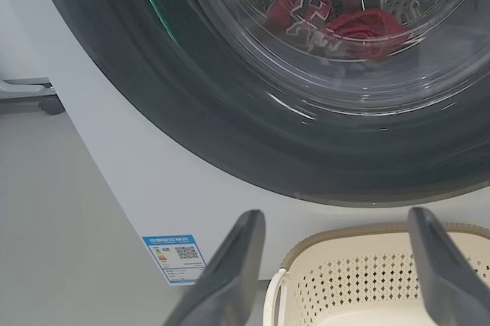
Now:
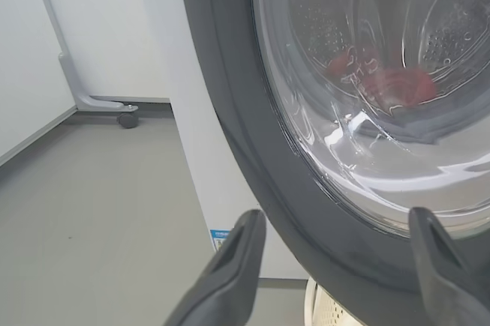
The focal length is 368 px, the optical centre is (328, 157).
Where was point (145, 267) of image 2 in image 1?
[78, 283]
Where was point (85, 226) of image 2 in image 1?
[5, 239]
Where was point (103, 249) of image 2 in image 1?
[27, 265]
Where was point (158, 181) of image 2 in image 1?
[92, 175]
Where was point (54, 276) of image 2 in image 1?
out of view
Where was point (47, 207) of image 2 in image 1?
out of view
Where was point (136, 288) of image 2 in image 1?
[69, 311]
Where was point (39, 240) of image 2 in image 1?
out of view
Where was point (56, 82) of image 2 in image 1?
out of view
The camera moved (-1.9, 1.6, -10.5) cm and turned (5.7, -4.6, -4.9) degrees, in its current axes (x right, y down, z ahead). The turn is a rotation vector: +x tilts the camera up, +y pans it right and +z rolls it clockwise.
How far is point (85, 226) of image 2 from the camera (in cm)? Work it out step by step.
Same point in image 1: (5, 239)
Lens distortion: too large to triangulate
Depth by eye ≈ 74.4 cm
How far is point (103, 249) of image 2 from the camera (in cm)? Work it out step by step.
Same point in image 1: (27, 265)
Lens distortion: too large to triangulate
Depth by eye ≈ 69.1 cm
